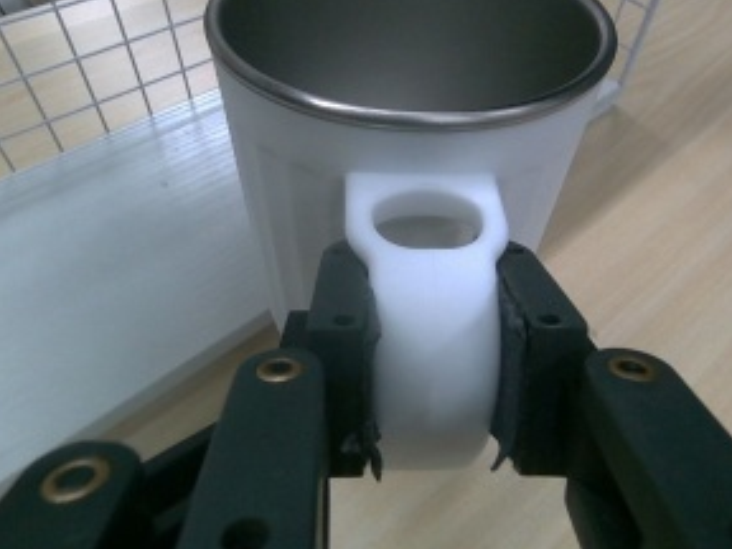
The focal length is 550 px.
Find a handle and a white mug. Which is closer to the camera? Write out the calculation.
Handle: at (425, 222), depth ≈ 10.7 cm
White mug: at (415, 54), depth ≈ 18.6 cm
Depths: 10.7 < 18.6
Closer: handle
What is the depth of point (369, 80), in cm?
19.0
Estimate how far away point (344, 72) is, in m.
0.19
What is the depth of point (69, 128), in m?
0.32
